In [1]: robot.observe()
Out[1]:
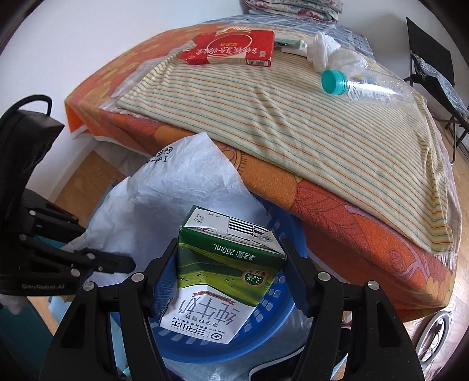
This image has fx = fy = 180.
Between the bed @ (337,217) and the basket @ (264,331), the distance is 12.1 centimetres.
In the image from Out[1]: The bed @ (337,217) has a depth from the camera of 12.5 centimetres.
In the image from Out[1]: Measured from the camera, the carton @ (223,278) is 9.3 centimetres away.
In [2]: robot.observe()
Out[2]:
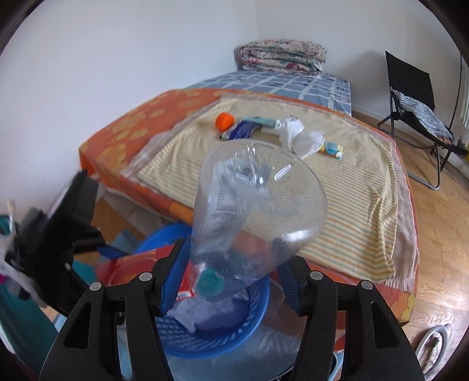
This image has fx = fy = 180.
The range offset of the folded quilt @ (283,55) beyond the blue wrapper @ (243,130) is 69.1 centimetres.
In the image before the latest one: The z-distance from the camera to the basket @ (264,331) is 13.0 centimetres.
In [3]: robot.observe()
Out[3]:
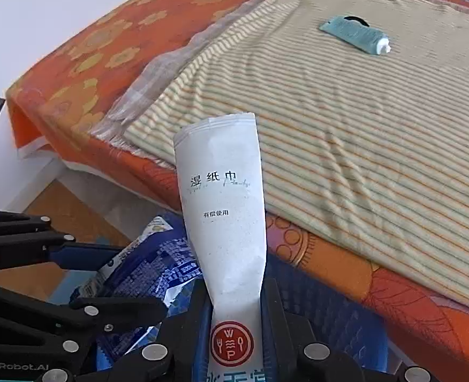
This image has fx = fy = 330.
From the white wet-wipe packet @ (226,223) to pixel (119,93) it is 38.4 centimetres.
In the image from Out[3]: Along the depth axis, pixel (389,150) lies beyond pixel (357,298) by 5.4 centimetres.
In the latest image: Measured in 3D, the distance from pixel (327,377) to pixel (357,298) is 15.2 centimetres.
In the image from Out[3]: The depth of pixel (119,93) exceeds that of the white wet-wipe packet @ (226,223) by 31.6 centimetres.
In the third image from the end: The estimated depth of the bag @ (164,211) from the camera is 14.8 centimetres.
